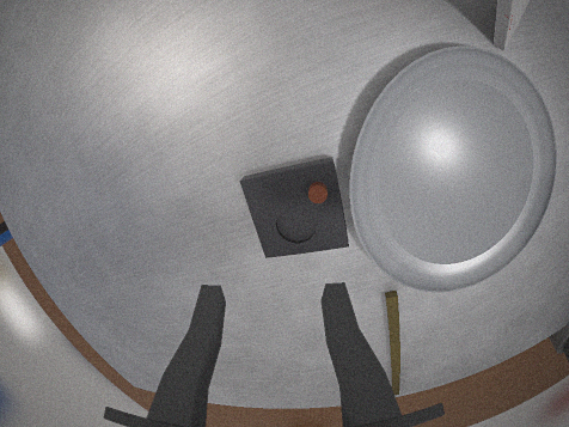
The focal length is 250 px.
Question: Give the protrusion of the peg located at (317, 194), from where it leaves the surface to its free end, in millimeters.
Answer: 7mm

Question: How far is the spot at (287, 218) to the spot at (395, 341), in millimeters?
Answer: 175mm

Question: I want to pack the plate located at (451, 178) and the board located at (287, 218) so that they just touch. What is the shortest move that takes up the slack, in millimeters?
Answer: 6mm

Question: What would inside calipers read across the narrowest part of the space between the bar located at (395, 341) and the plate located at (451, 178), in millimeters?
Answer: 18mm

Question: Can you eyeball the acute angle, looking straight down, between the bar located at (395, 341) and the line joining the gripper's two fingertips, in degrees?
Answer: 70°

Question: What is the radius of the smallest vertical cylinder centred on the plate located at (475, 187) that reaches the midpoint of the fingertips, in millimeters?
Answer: 136mm

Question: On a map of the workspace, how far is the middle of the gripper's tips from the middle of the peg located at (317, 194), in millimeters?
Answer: 35mm

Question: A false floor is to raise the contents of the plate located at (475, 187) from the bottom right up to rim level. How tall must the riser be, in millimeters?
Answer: 11mm

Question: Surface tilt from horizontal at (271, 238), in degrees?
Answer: 1°

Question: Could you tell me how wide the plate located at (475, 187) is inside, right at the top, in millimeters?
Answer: 181mm

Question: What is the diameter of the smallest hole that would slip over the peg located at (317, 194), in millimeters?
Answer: 12mm

